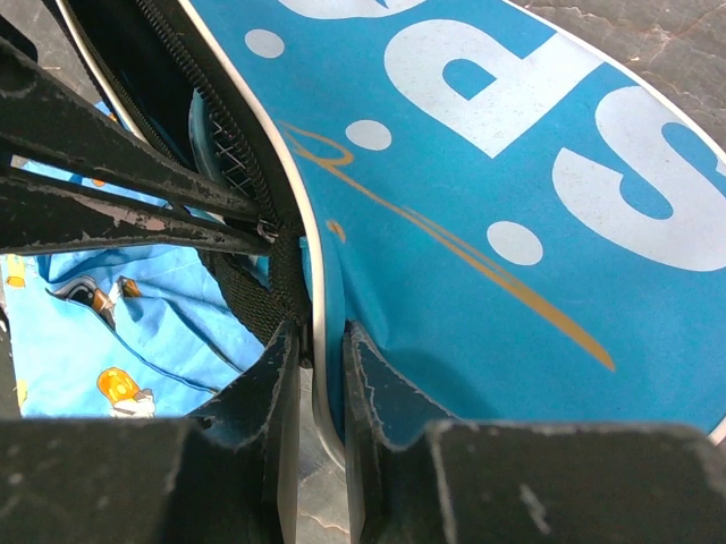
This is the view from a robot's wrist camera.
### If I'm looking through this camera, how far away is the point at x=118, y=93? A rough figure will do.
146 mm

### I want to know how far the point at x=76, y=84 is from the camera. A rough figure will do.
364 mm

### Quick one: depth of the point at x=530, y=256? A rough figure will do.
176 mm

